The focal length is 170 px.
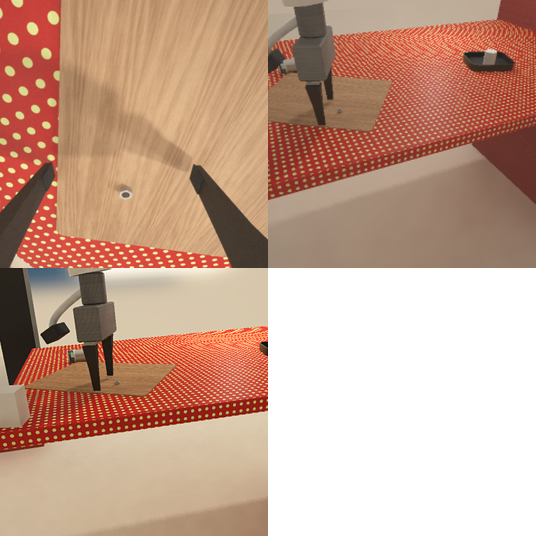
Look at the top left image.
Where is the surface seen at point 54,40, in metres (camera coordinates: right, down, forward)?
(-0.041, -0.048, 0.082)

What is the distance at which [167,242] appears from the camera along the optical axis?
0.583ft

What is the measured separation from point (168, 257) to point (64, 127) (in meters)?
0.193

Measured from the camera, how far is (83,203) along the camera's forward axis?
0.468ft

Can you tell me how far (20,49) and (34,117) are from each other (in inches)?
1.56

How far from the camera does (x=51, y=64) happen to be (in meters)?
0.088

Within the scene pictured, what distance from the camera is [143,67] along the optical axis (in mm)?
90

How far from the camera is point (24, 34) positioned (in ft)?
0.262

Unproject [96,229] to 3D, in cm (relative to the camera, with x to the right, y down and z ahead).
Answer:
(-3.7, 9.4, 16.2)

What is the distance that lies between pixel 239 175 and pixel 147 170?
0.069 m

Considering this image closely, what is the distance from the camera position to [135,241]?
0.175m

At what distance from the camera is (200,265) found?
0.209 meters

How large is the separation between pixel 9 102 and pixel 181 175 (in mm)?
129

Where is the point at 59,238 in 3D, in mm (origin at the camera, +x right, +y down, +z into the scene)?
(-80, 111, 171)

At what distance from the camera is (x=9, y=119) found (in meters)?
0.102

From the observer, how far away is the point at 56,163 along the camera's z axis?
0.122 m
